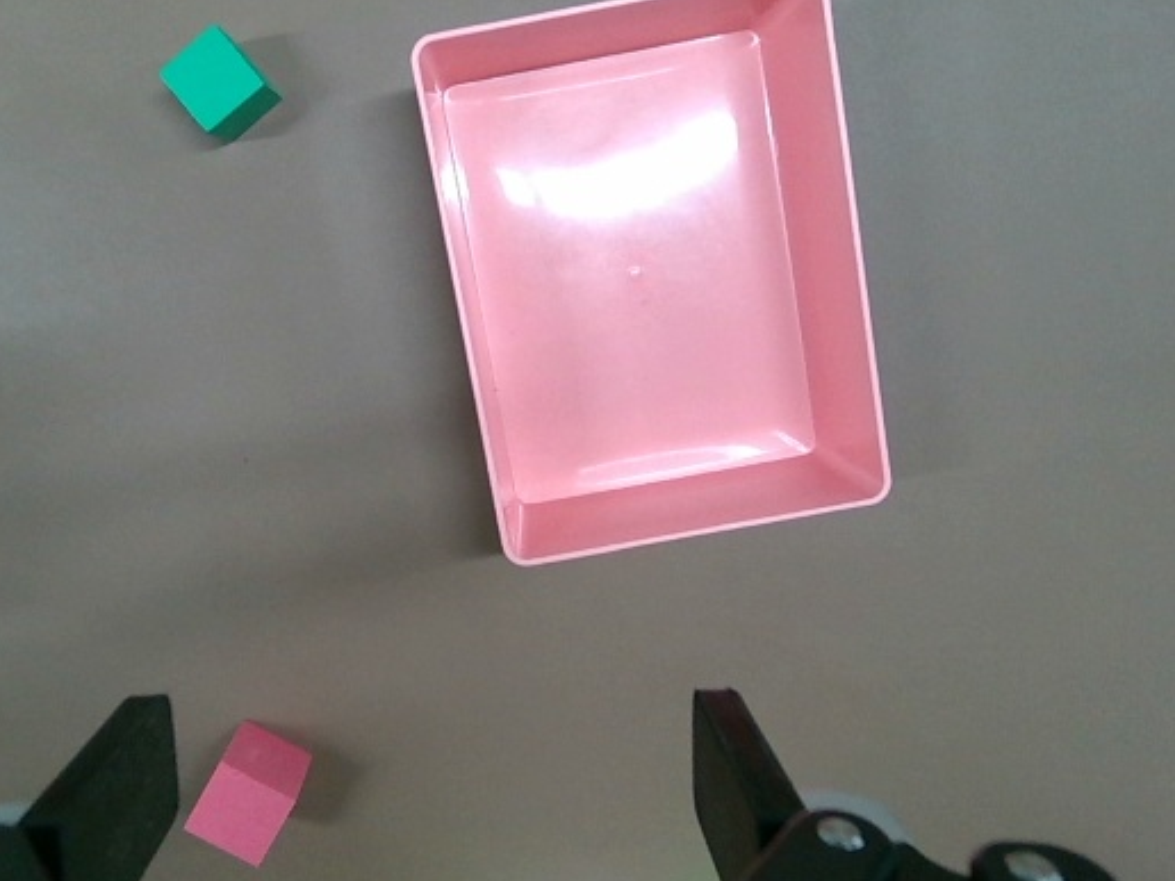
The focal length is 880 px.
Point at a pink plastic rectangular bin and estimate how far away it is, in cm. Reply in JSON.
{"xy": [855, 335], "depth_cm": 53.4}
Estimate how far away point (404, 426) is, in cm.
63.3
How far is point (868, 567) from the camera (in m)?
0.644
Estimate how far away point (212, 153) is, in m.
0.607
